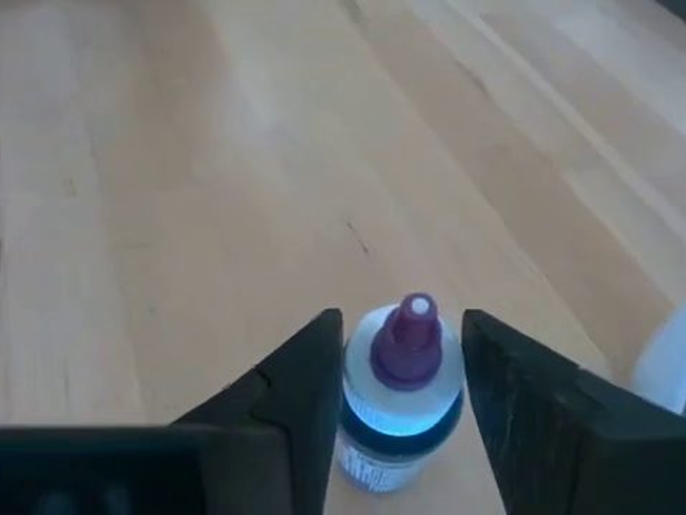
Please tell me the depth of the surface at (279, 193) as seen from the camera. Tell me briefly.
The depth is 25.0 centimetres.
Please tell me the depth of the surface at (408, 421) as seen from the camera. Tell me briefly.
The depth is 10.0 centimetres.
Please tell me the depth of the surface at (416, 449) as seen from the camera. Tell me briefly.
The depth is 10.9 centimetres.
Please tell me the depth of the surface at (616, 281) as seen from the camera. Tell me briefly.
The depth is 21.9 centimetres.
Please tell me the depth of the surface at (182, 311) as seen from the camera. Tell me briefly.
The depth is 21.4 centimetres.
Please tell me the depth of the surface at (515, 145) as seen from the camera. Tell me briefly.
The depth is 26.9 centimetres.
